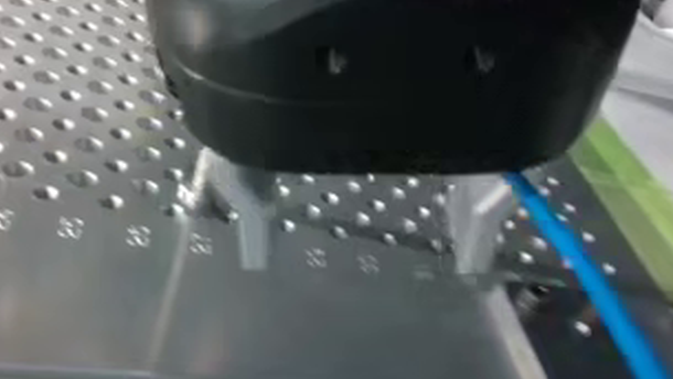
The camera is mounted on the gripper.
Depth to the point at (643, 241), please.
Looks like 12.2 inches.
Tell me if the point at (78, 190) is beyond 20 inches from the camera. Write 1 for yes and 0 for no.
0
Compute the depth of the point at (36, 265) in camera coordinates.
Around 7.4 inches.
Depth check: which is nearer the camera, the point at (393, 247) or the point at (621, 100)?
Going with the point at (393, 247).
Need depth of the point at (113, 65) from the camera.
Its depth is about 11.3 inches.
What's the distance between the point at (36, 265) and the point at (393, 247)?
Approximately 4.8 inches.
Range to the point at (135, 78)?
The point at (135, 78) sits about 11.1 inches away.
